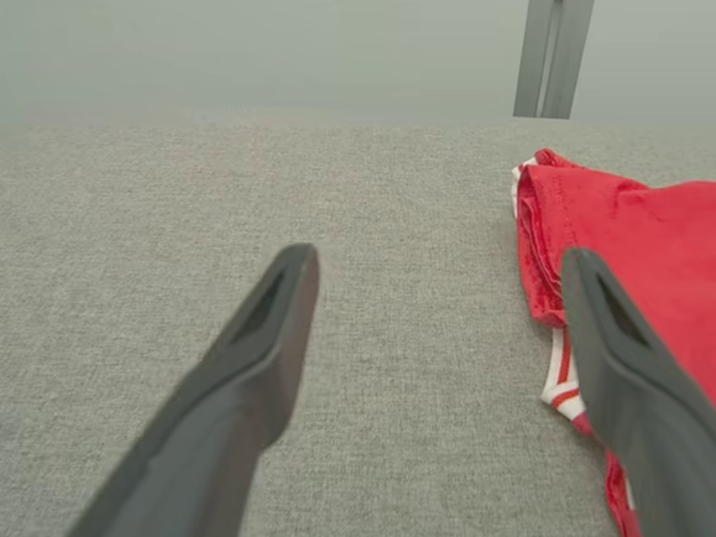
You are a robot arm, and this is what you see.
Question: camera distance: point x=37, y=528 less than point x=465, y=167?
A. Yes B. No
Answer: A.

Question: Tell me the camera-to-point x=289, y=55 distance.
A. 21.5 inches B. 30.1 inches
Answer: B.

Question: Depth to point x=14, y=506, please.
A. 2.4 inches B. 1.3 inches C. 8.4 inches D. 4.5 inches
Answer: C.

